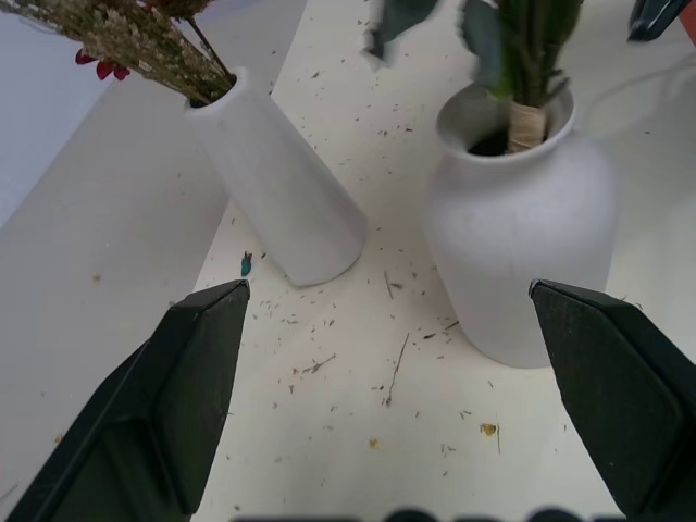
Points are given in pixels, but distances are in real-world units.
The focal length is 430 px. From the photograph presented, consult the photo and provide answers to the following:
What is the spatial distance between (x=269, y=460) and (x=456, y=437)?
104 mm

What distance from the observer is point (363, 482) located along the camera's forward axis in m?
0.215

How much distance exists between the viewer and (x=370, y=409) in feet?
0.771

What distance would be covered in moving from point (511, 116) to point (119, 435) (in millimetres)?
148

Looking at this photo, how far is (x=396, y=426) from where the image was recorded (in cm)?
22.5

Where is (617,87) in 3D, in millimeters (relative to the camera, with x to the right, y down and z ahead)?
(188, -123, 296)

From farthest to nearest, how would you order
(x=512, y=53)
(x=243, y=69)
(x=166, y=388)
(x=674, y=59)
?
1. (x=674, y=59)
2. (x=243, y=69)
3. (x=512, y=53)
4. (x=166, y=388)

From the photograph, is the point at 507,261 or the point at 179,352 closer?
the point at 179,352

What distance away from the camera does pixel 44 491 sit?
0.174 ft

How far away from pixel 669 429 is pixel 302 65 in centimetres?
50.3

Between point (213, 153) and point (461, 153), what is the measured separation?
0.448ft

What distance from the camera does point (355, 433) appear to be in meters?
0.230

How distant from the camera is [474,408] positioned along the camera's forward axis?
0.216 meters

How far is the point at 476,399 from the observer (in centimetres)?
21.8

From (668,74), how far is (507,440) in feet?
0.879

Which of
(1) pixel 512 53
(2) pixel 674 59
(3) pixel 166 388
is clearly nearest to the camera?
(3) pixel 166 388

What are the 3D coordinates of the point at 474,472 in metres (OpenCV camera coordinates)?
(0.059, 0.099, 0.200)

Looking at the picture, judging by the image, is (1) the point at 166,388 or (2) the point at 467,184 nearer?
(1) the point at 166,388

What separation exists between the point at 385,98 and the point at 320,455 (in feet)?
0.988

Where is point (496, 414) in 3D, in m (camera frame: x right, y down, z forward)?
(0.073, 0.075, 0.211)

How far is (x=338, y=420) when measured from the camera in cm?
23.7

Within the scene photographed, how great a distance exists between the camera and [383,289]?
27.3 cm

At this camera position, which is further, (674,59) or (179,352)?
(674,59)
